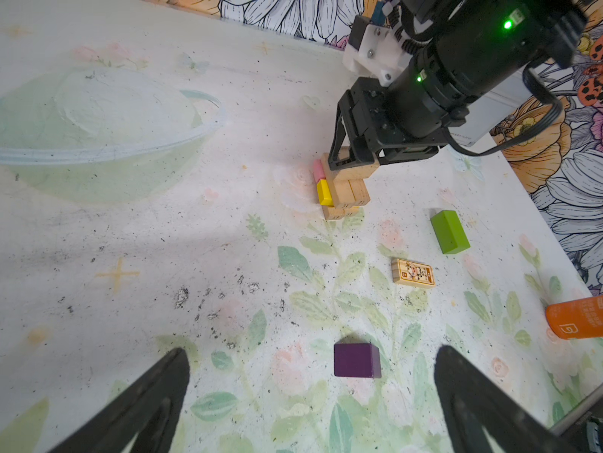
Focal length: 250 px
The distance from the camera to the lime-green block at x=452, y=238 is 15.6 in.
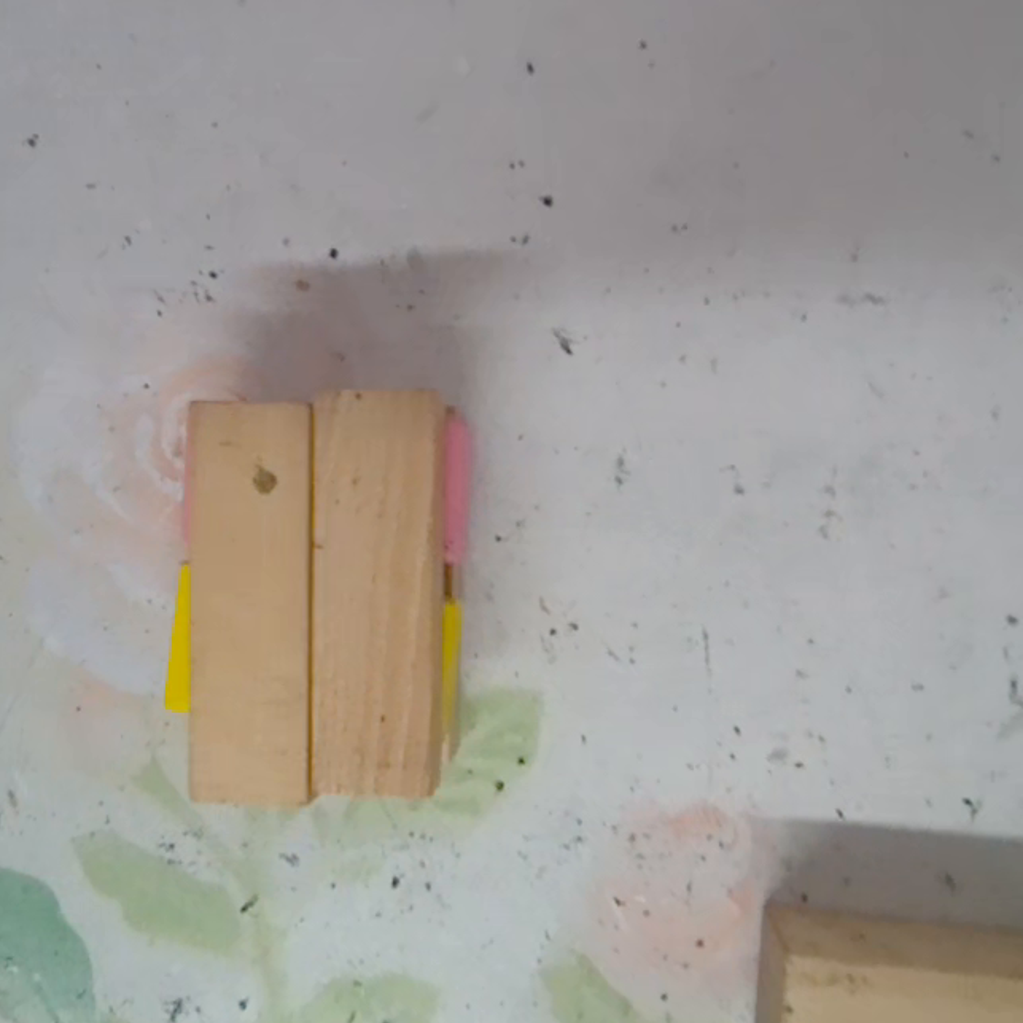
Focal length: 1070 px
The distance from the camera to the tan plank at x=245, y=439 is 8.3 in.
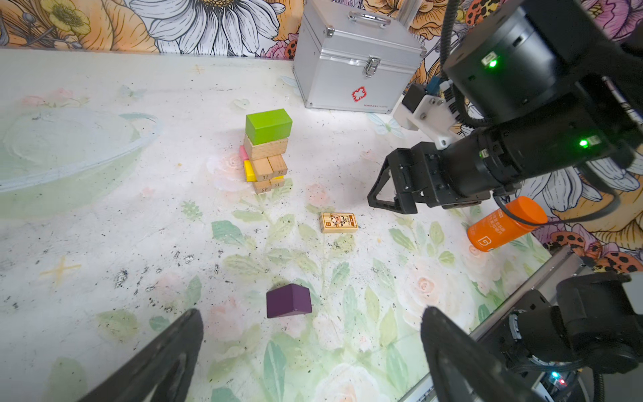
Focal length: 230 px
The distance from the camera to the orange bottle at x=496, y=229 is 15.7 in.
